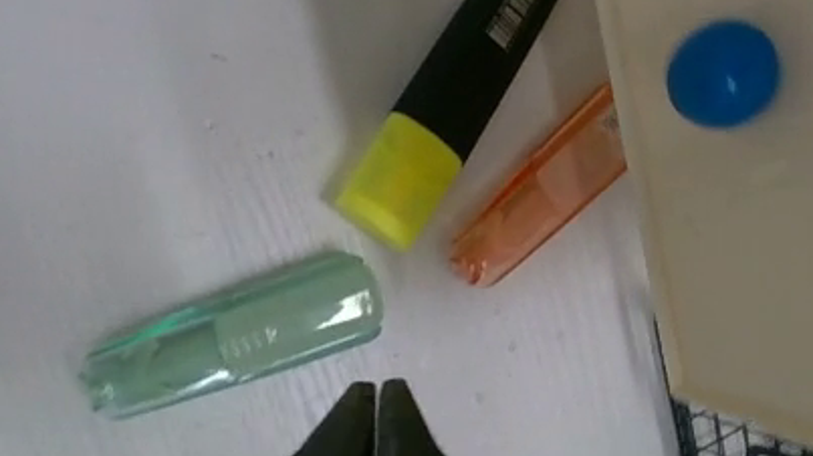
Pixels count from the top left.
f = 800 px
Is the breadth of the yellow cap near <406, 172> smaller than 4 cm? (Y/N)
Y
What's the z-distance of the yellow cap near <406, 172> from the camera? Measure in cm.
22.9
